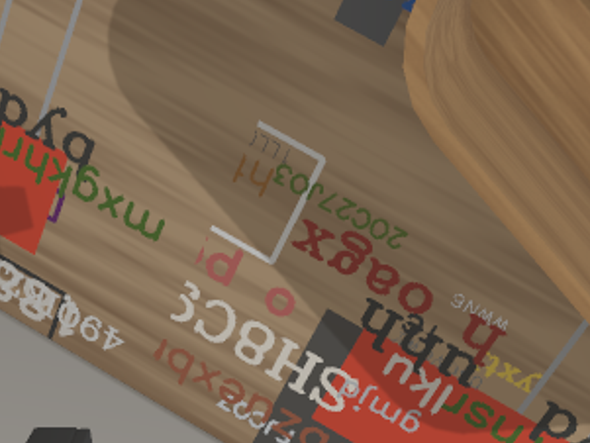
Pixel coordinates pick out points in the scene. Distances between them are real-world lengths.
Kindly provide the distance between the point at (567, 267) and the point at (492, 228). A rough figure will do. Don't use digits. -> eighty-six millimetres
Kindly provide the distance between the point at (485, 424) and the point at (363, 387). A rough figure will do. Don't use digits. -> forty-one millimetres
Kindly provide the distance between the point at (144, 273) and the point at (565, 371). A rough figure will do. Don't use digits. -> one hundred forty-three millimetres
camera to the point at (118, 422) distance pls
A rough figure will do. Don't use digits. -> six hundred eight millimetres
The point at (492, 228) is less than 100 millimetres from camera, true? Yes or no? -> no
